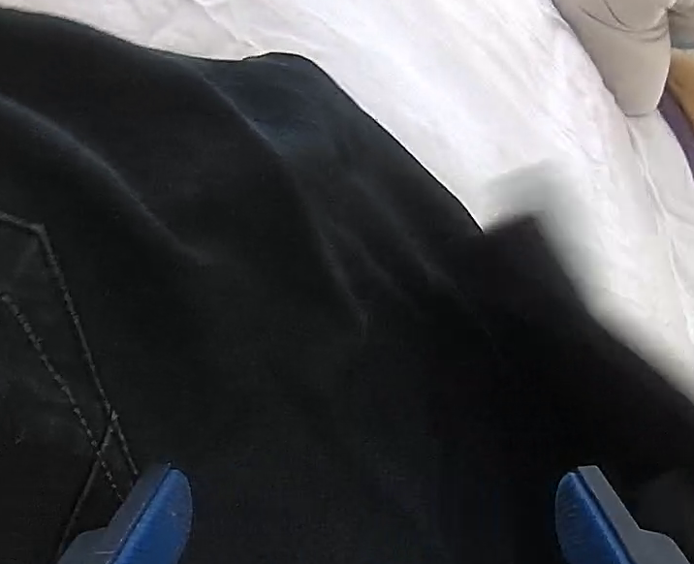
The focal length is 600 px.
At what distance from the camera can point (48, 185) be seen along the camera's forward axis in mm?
138

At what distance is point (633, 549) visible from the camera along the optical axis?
74mm

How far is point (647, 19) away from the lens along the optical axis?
1003mm

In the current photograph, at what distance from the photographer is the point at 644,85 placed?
1109 millimetres

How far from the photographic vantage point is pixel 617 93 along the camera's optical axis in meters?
1.13

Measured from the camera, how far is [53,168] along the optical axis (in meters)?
0.14

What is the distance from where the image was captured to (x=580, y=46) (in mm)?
1089

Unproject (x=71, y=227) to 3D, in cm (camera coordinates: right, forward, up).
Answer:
(-7.1, 14.1, 1.5)

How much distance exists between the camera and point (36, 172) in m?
0.14

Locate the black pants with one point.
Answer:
[22, 353]
